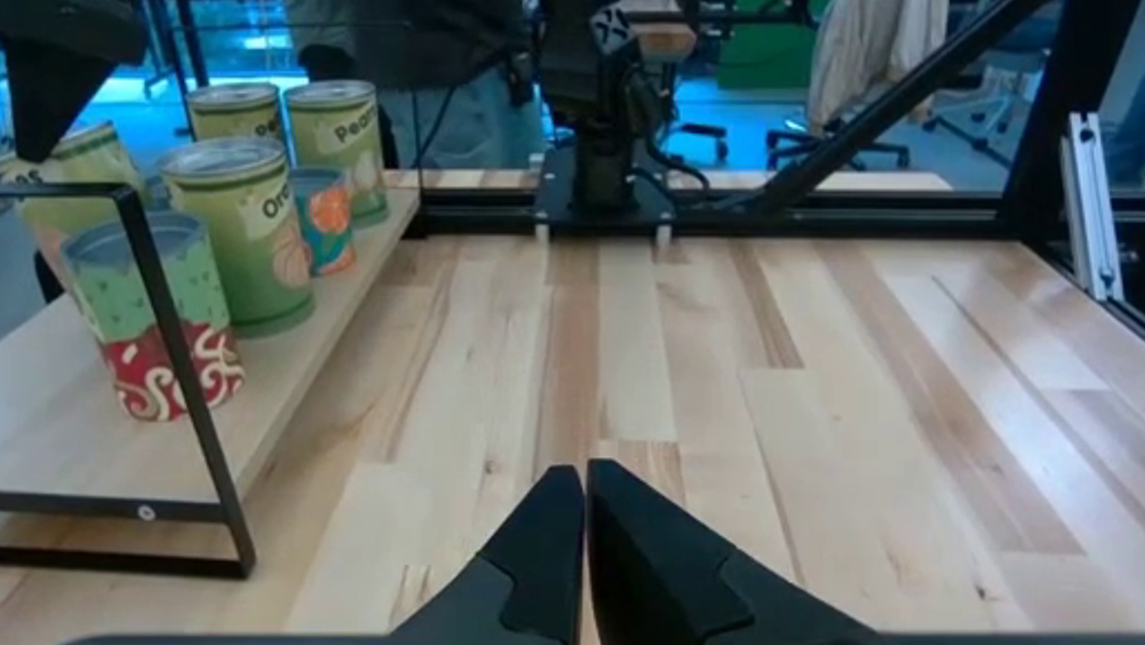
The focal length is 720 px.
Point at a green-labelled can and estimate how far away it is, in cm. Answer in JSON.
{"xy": [234, 112], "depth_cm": 48.1}
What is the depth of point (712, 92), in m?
3.616
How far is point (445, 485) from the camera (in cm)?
37.8
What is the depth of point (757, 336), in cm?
49.7
